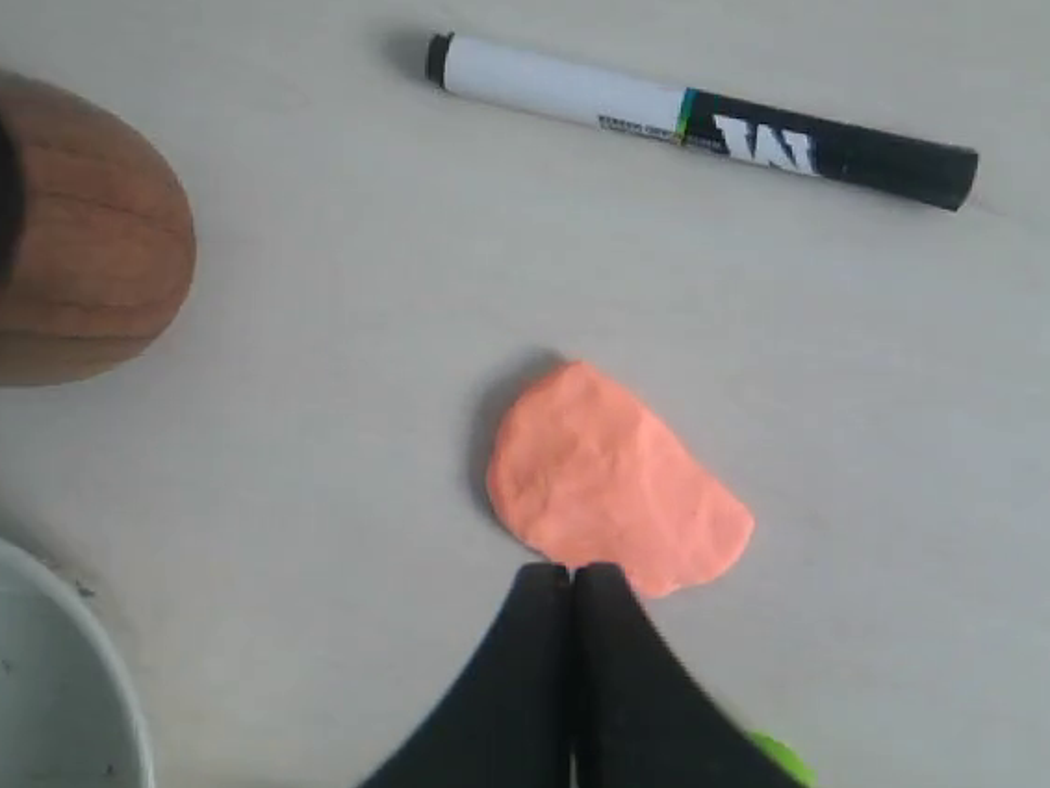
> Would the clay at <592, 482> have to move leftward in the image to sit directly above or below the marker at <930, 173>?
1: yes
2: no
2
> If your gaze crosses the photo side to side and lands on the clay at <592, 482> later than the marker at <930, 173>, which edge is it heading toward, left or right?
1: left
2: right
1
